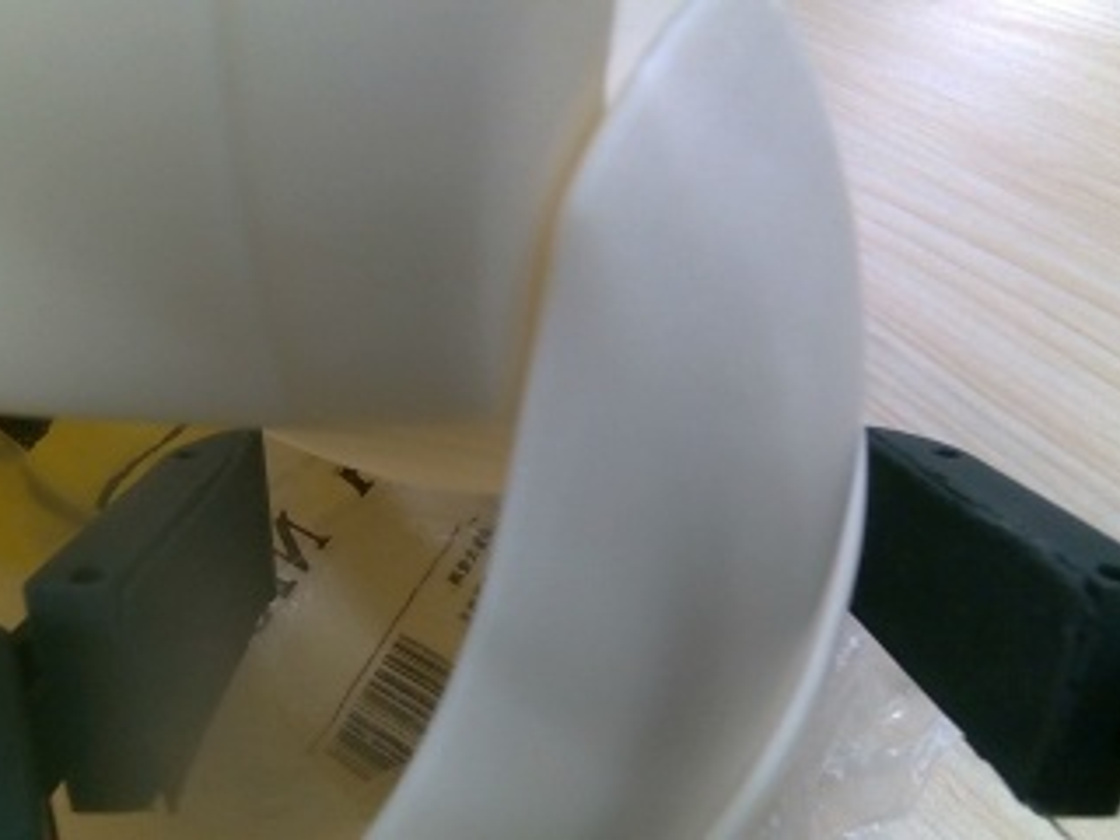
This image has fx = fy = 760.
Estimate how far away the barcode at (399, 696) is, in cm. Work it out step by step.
Actual span ≈ 3.4 cm
Opposite edges: (358, 771), (426, 649)
Apparent span = √((426 − 358)² + (771 − 649)²) = 140 px
Distance from the camera = focal length × actual span ÷ apparent span = 760 × 3.4 ÷ 140 = 18.5 cm
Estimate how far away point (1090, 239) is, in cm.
25.9
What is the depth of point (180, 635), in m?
0.075
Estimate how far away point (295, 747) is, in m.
0.192
